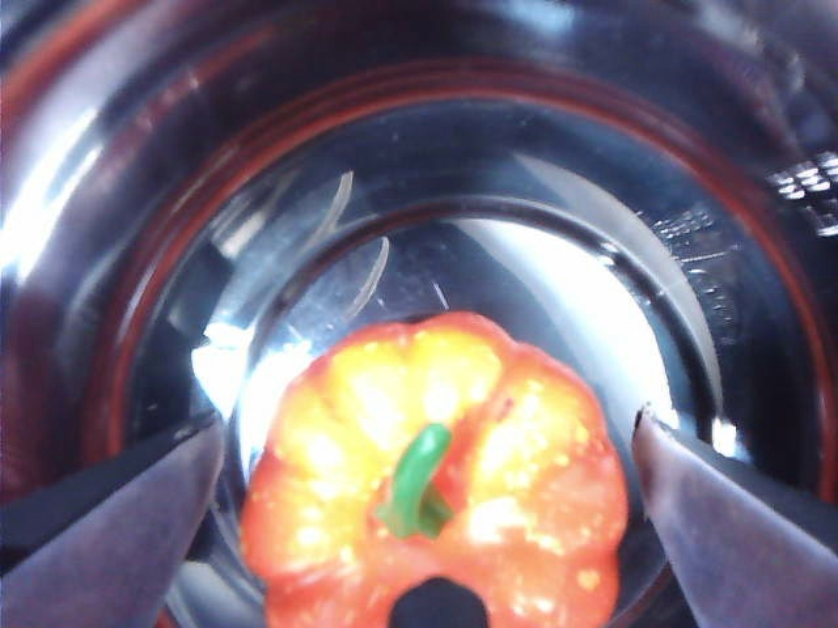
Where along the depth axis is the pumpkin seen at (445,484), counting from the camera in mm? About 102 millimeters.
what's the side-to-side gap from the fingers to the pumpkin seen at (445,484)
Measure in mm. 3 millimeters right.
